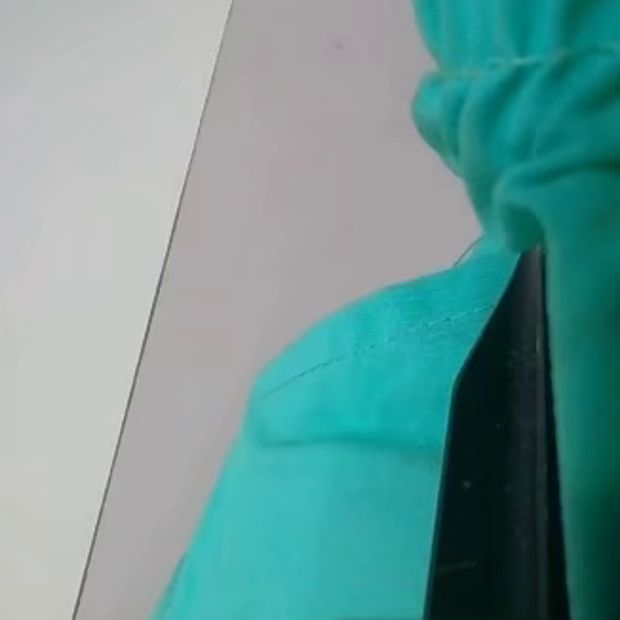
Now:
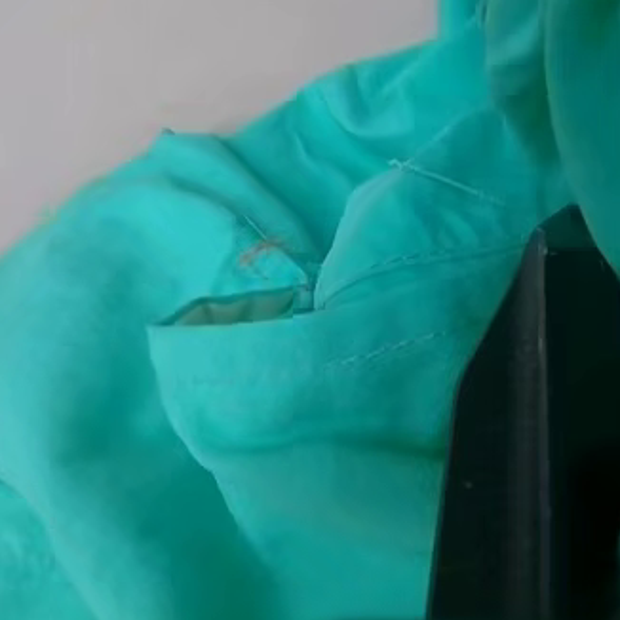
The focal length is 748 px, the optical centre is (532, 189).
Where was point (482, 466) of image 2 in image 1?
on the gripper
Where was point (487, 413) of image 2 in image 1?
on the gripper
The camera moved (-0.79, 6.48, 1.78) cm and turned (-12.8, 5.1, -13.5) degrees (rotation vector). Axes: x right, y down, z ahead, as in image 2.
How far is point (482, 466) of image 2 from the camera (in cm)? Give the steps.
Same point in image 1: it moves with the camera, so can't triangulate
Estimated depth ≈ 5.8 cm
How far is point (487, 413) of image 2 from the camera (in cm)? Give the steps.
Same point in image 1: it moves with the camera, so can't triangulate
Estimated depth ≈ 6.2 cm
